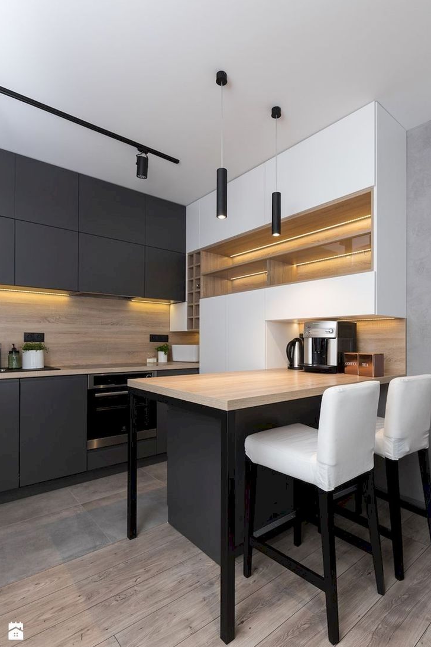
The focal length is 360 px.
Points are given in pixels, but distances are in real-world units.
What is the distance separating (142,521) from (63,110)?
2687 millimetres

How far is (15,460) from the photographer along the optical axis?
8.52 feet

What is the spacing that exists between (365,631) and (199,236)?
329cm

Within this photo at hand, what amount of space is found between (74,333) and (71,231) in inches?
38.2

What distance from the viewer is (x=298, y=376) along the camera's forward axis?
231 centimetres

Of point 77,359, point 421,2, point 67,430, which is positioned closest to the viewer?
point 421,2

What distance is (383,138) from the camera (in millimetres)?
2334

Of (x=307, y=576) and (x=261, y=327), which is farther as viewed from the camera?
(x=261, y=327)

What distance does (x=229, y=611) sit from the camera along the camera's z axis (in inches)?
53.3

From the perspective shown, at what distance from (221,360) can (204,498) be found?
1.66 metres

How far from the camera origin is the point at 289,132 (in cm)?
260

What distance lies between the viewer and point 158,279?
12.4 feet

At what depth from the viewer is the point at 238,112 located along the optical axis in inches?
93.6

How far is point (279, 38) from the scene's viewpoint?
5.96ft

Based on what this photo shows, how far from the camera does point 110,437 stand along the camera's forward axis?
3098 millimetres

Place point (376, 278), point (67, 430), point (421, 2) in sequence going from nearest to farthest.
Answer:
point (421, 2)
point (376, 278)
point (67, 430)

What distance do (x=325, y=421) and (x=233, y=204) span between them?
250 centimetres

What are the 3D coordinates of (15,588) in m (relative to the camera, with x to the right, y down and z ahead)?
(-0.92, 1.22, 1.67)

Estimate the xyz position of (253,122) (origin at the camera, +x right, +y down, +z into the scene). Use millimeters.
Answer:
(260, -1379, 2476)

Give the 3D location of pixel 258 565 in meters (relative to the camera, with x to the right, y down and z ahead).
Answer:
(0.21, 1.21, 1.80)

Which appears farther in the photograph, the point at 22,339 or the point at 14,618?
the point at 22,339

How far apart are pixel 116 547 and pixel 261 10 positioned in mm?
2792

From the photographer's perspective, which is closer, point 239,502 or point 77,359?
point 239,502
